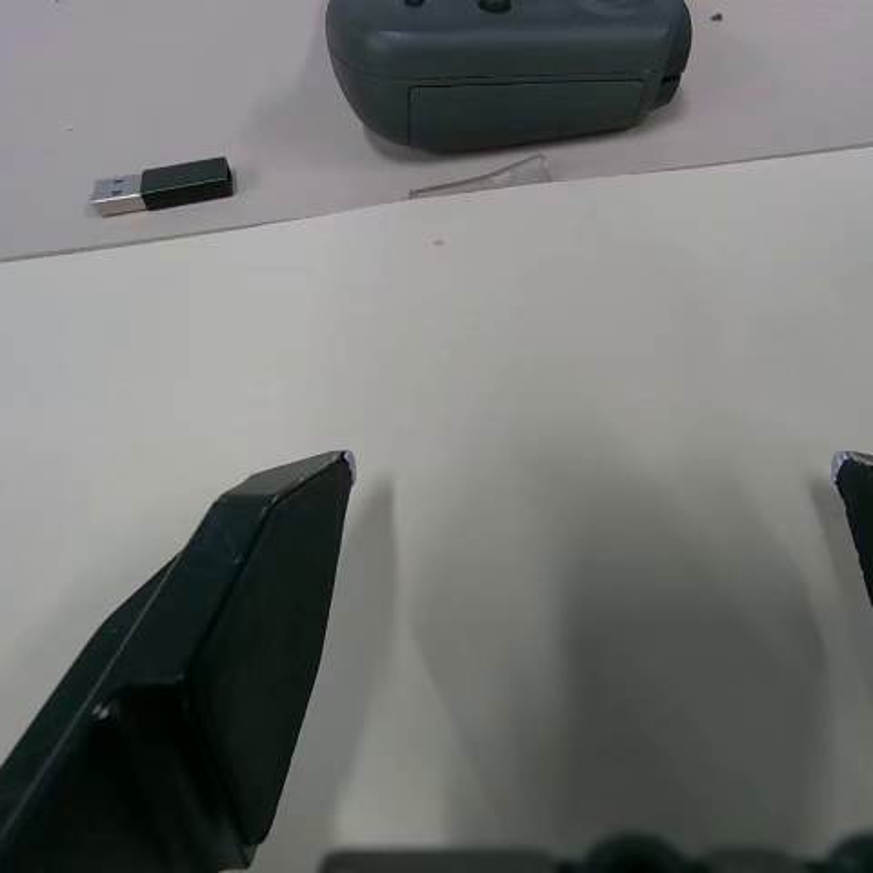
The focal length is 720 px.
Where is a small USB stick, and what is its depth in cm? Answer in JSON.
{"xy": [164, 188], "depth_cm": 16.5}
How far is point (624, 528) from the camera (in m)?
0.11
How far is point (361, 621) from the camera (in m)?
0.10
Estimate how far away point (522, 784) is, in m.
0.09
